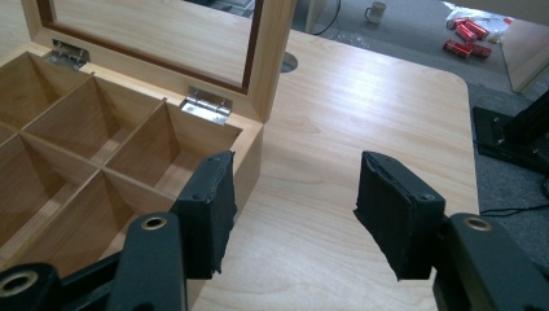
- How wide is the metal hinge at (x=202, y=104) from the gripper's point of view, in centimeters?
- 1.9 cm
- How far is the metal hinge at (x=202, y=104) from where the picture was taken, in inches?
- 8.6 in
